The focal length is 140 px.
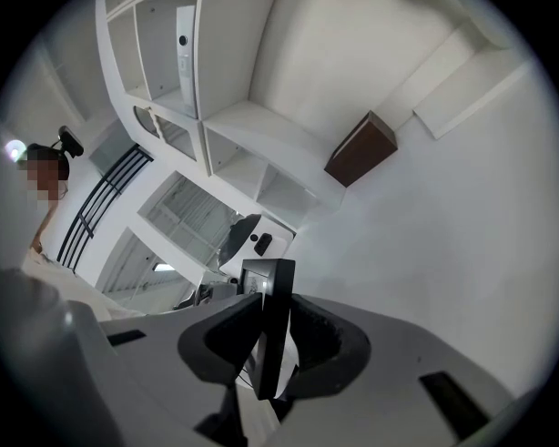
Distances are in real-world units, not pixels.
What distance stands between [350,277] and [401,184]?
0.19 m

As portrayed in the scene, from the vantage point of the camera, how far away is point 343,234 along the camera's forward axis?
0.29m

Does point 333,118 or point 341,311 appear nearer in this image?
point 341,311

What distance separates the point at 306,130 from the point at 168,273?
457.2cm

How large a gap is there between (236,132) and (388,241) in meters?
0.46

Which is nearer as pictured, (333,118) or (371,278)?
(371,278)

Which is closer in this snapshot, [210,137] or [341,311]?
[341,311]

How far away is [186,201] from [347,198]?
292.7 centimetres

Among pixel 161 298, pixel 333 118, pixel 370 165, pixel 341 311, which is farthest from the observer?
pixel 161 298

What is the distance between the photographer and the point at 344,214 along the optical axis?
0.34 metres

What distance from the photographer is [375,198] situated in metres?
0.25

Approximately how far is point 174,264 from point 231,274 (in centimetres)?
85.3

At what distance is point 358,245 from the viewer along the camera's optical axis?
22.2cm

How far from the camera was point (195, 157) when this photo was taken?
0.53 metres

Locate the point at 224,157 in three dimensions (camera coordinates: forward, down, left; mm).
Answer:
(582, -306, 255)

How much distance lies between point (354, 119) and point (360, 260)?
0.43 meters

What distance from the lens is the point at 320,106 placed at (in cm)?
36.4

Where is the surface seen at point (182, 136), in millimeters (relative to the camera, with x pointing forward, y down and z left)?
(449, -367, 403)

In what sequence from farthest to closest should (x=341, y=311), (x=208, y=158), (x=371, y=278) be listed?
(x=208, y=158) → (x=371, y=278) → (x=341, y=311)

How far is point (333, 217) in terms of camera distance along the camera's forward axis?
0.39 metres

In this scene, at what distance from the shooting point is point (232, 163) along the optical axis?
0.63 metres

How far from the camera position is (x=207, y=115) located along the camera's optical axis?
13.26 inches

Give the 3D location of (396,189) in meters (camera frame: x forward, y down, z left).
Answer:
(0.201, -0.062, -0.210)
